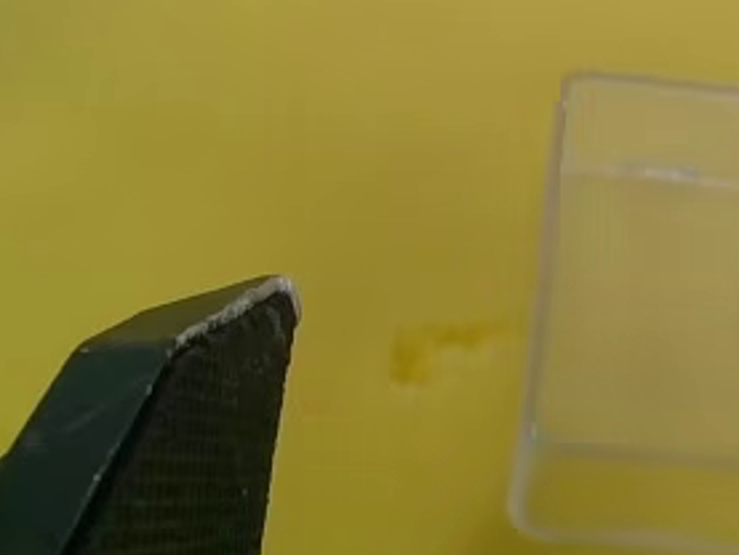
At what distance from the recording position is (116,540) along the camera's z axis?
68mm

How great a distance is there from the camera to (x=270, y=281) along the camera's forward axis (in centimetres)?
10.1

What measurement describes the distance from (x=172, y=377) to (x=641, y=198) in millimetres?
106

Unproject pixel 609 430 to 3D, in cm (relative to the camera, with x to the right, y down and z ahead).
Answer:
(3.2, 2.0, 14.0)

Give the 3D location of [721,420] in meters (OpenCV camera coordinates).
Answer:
(0.048, 0.019, 0.139)

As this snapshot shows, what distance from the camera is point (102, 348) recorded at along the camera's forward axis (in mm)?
81

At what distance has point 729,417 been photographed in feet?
0.455

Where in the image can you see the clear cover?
(676, 310)

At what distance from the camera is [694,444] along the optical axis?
13.7 cm

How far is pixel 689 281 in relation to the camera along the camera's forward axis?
154 mm

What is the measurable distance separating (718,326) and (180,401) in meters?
0.095

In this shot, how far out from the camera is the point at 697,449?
137 millimetres

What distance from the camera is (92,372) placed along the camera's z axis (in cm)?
7.7
